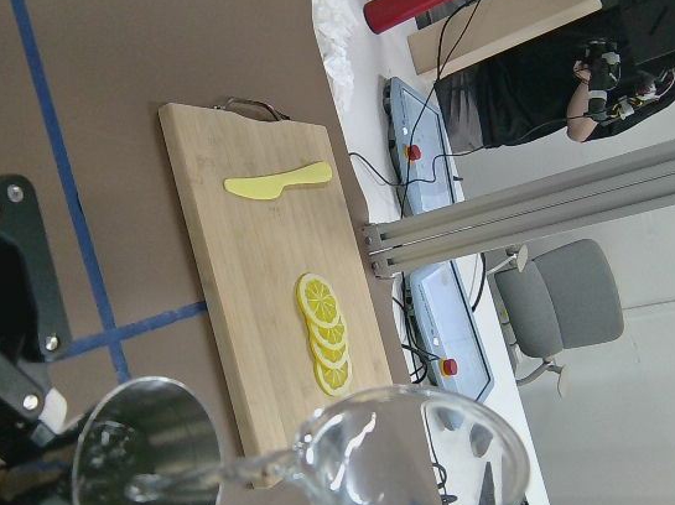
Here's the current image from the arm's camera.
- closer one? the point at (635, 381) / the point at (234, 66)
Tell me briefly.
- The point at (234, 66), it seems.
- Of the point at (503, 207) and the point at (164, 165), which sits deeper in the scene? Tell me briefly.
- The point at (503, 207).
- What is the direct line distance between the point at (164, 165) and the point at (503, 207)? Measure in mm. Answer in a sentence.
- I'd say 352 millimeters.
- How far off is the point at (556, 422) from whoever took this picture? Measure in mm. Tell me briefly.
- Maybe 2557 millimeters.
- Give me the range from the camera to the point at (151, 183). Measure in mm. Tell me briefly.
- Depth: 466 millimeters.
